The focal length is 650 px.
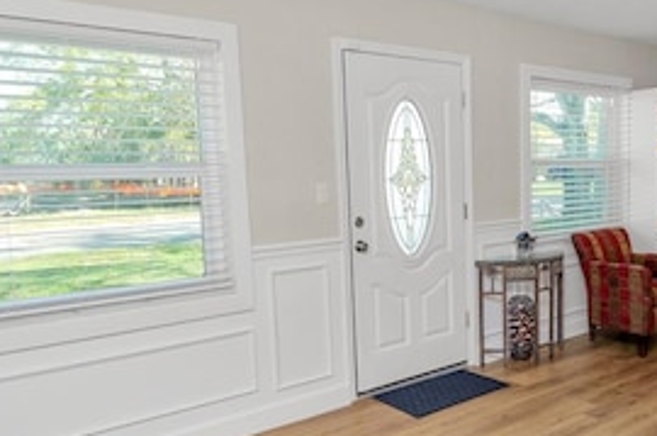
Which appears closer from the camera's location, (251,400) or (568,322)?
(251,400)

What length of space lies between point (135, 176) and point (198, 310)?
676 mm

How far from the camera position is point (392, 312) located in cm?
390

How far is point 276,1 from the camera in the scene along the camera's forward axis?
343 centimetres

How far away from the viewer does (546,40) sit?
4501mm

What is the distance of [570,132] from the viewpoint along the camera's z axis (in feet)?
15.6

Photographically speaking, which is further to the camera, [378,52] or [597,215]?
[597,215]

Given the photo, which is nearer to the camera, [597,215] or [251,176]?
[251,176]

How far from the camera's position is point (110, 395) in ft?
10.1

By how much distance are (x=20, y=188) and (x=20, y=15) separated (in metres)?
0.67

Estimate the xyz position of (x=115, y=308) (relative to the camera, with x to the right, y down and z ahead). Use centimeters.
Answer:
(-90, 41, 310)

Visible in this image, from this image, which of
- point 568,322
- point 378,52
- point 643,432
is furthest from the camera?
point 568,322

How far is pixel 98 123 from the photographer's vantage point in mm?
3056

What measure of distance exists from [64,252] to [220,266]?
2.22ft

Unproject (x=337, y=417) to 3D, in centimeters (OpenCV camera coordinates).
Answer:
(7, 108, 352)

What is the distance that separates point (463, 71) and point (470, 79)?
7cm

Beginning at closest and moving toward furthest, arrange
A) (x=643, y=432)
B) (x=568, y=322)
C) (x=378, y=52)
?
(x=643, y=432)
(x=378, y=52)
(x=568, y=322)

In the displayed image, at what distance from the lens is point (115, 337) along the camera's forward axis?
309 centimetres

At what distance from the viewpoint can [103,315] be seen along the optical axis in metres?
3.06

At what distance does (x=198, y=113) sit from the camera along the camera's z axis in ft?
10.8

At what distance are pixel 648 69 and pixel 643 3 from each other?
4.88 ft

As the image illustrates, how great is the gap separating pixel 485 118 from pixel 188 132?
1.93 m

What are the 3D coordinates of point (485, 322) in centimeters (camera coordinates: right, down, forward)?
(109, 71, 428)
